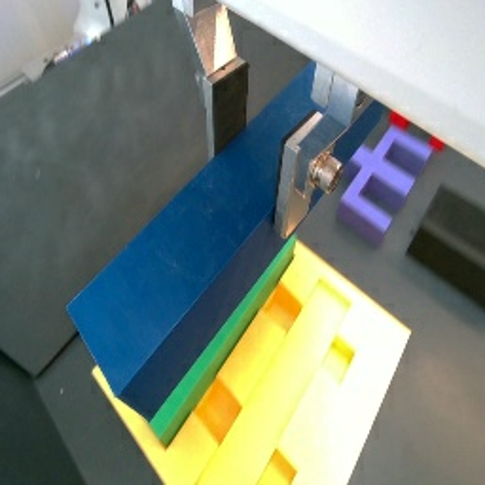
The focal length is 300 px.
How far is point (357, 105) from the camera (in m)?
0.112
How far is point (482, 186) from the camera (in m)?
0.450
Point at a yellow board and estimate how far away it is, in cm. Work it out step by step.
Location: (298, 398)
Edge pixels: (153, 467), (393, 318)
Size in the image = sqrt((393 - 153)**2 + (467 - 318)**2) = 282 px
Actual size ~ 25.6 cm
Distance from the camera = focal length * actual size / size in the image = 300 * 25.6 / 282 = 27.2 cm
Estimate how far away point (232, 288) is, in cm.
15.3
